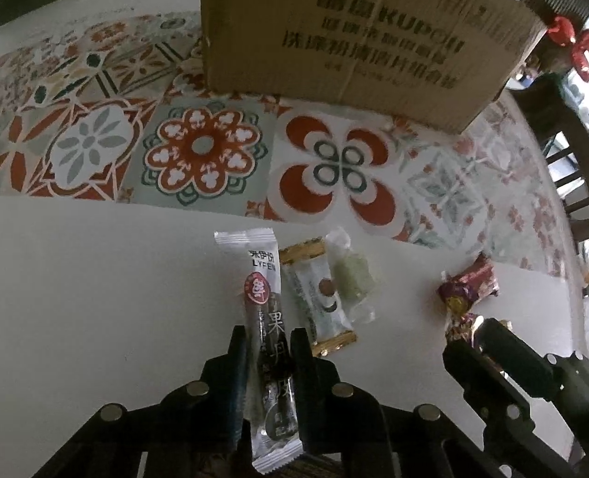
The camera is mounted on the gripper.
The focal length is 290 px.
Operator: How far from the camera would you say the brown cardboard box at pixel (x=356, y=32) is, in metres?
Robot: Approximately 0.141 m.
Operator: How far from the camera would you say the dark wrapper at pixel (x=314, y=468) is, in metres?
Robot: Approximately 0.102 m.
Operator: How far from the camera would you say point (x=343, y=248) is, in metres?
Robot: Approximately 0.151 m.
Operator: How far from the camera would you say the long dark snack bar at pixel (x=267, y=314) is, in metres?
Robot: Approximately 0.114 m.
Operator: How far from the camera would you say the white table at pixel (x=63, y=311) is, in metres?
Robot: Approximately 0.115 m.
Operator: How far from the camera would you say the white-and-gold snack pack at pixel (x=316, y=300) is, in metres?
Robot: Approximately 0.135 m.
